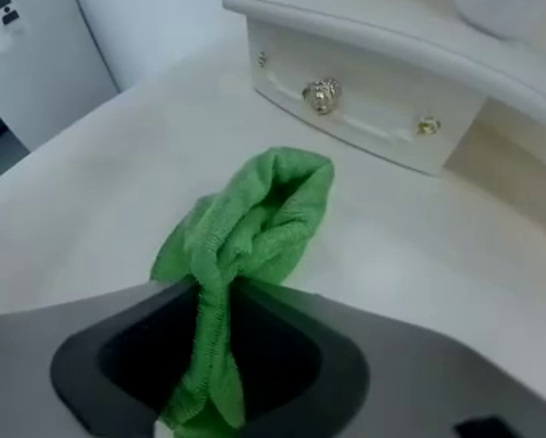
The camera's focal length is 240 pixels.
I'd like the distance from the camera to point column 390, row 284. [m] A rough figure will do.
In camera coordinates, point column 390, row 284 has a depth of 0.13 m.

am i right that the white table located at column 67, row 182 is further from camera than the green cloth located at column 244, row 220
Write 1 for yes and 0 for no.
1

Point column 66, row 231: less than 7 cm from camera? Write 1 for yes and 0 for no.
0

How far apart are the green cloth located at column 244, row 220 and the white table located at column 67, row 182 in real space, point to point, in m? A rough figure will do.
The green cloth located at column 244, row 220 and the white table located at column 67, row 182 are 0.16 m apart.

